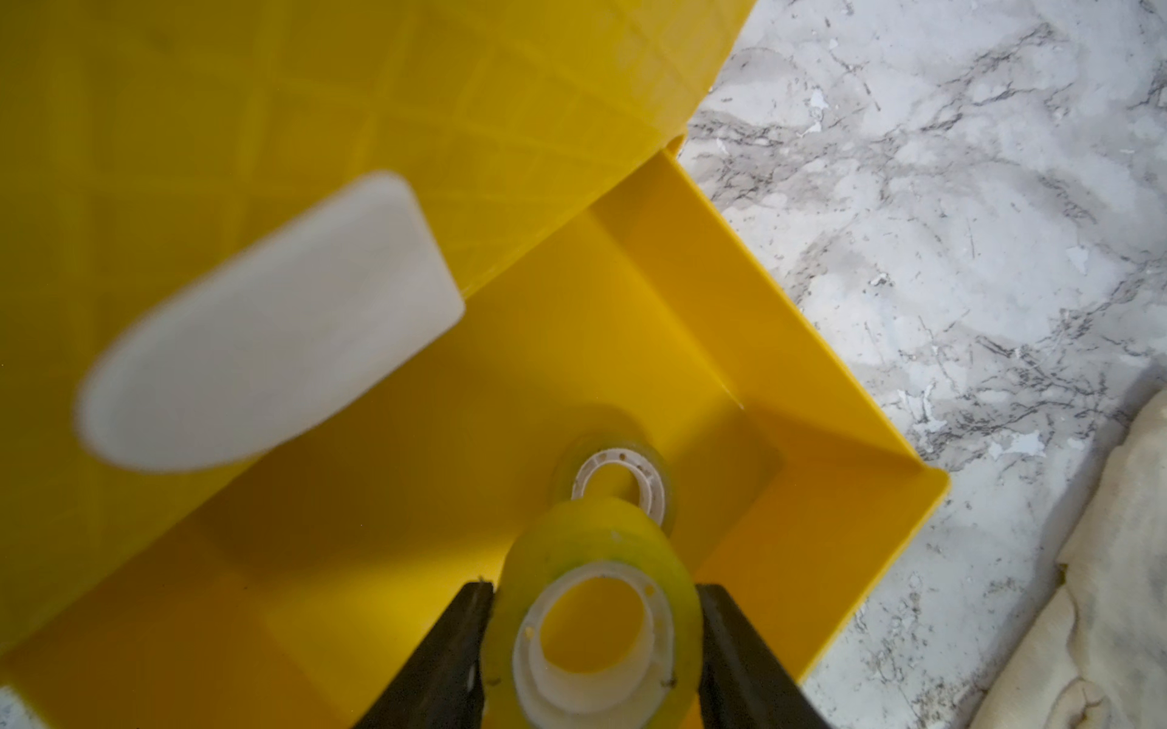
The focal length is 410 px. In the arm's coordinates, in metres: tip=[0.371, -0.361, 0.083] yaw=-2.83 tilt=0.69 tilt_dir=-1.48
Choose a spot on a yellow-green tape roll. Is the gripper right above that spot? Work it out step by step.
Yellow-green tape roll: at (586, 530)
Going straight down, the gripper lands at: (559, 547)
Offset right in the picture ≈ -0.005 m (measured parallel to the ground, though from here the point appears right of the landing spot)
Offset up in the picture ≈ 0.018 m
Picture right, in the arm's axes = (cos(yaw), sin(yaw)) = (cos(-2.83), sin(-2.83)) = (-0.952, -0.307)
Picture up, in the arm's axes = (-sin(yaw), cos(yaw)) = (0.307, -0.952)
Move = offset right · picture right + offset up · picture up = -0.005 · (-0.952, -0.307) + 0.018 · (0.307, -0.952) = (0.010, -0.016) m
Goal = tip + move = (0.371, -0.361) + (0.010, -0.016) = (0.381, -0.377) m
Distance to move = √(0.010² + (-0.016)²) = 0.019 m
Lined up (within 0.02 m)? 0.019 < 0.02, so yes
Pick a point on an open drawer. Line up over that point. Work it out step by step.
Open drawer: at (789, 353)
Going straight down, the gripper lands at: (559, 547)
Offset right in the picture ≈ 0.070 m
Offset up in the picture ≈ 0.063 m
Picture right, in the arm's axes = (cos(yaw), sin(yaw)) = (cos(-2.83), sin(-2.83)) = (-0.952, -0.307)
Picture up, in the arm's axes = (-sin(yaw), cos(yaw)) = (0.307, -0.952)
Move = offset right · picture right + offset up · picture up = 0.070 · (-0.952, -0.307) + 0.063 · (0.307, -0.952) = (-0.047, -0.081) m
Goal = tip + move = (0.371, -0.361) + (-0.047, -0.081) = (0.324, -0.442) m
Distance to move = √((-0.047)² + (-0.081)²) = 0.094 m
Lined up to begin with (within 0.02 m)? 0.094 ≥ 0.02, so no
